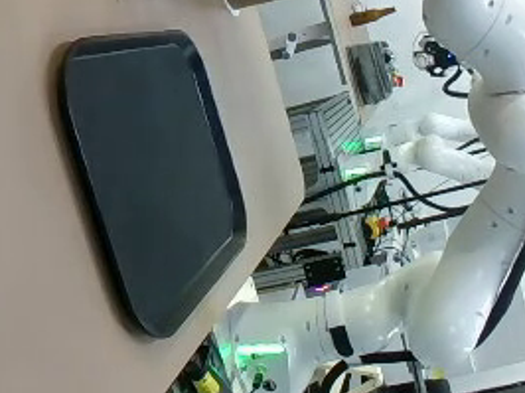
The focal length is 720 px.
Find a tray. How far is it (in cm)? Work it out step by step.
Location: (150, 178)
Endpoints: (114, 37), (195, 307)
Apparent size = √((195 - 114)² + (307 - 37)²) = 282 px
Physical size ≈ 28.1 cm
Distance from the camera = focal length × physical size / apparent size = 720 × 28.1 / 282 = 71.7 cm
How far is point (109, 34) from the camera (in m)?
0.68
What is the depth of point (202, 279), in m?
0.77
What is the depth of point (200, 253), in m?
0.79
